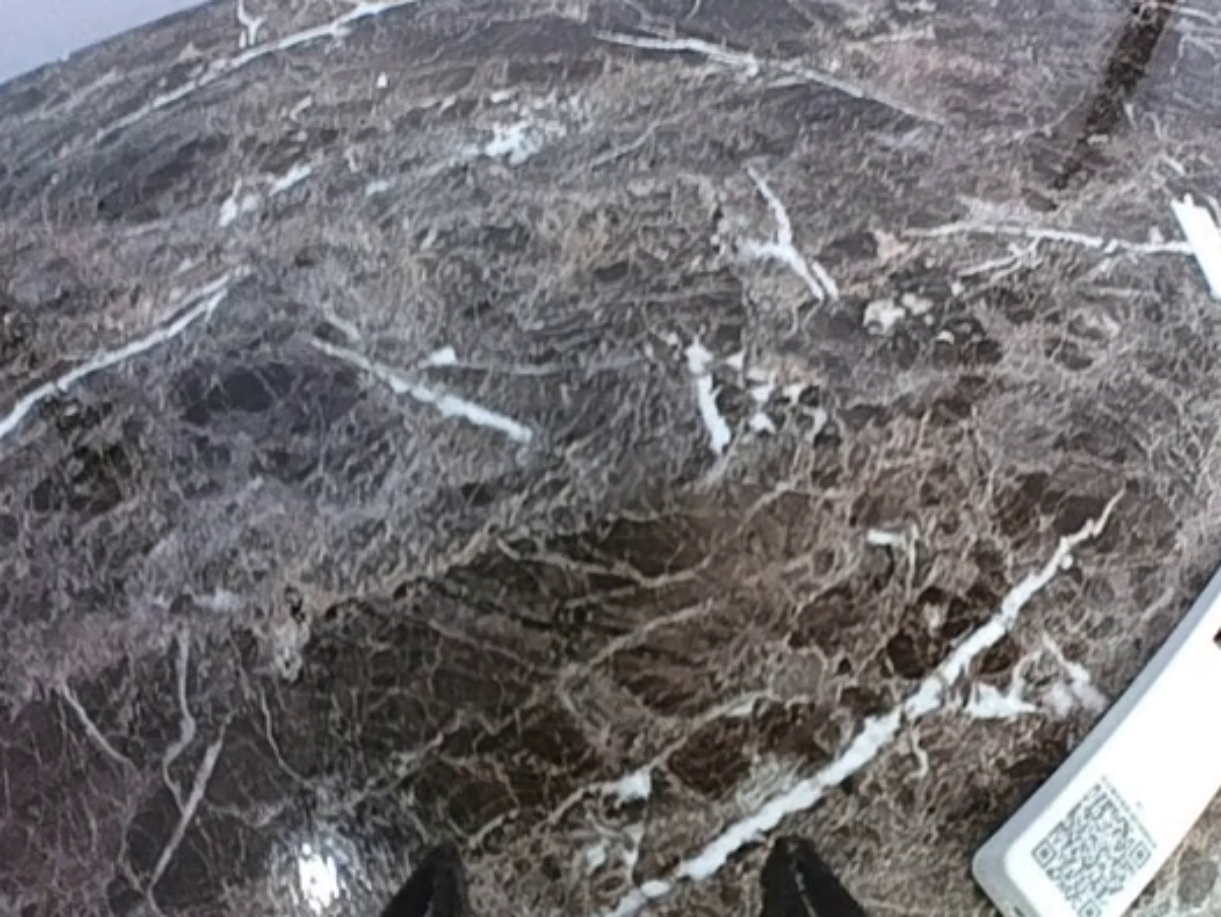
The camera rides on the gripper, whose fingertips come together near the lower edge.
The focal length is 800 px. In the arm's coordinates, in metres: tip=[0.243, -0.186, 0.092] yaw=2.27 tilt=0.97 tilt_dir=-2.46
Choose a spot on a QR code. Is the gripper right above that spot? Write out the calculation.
QR code: pixel (1096, 848)
Going straight down, the gripper lands at: (609, 887)
Error right in the image ≈ 0.112 m
Error up in the image ≈ -0.005 m, after correcting for the viewing angle (in raw pixels, the point is above the landing spot)
Image right, in the arm's axes = (cos(yaw), sin(yaw)) = (cos(2.27), sin(2.27)) = (-0.644, 0.765)
Image up, in the arm's axes = (-sin(yaw), cos(yaw)) = (-0.765, -0.644)
Move = error right · image right + error up · image up = 0.112 · (-0.644, 0.765) + (-0.005) · (-0.765, -0.644) = (-0.068, 0.089) m
New position = tip + move = (0.243, -0.186) + (-0.068, 0.089) = (0.175, -0.097) m
Distance to move = √((-0.068)² + 0.089²) = 0.112 m
Lined up (within 0.02 m)? 0.112 ≥ 0.02, so no
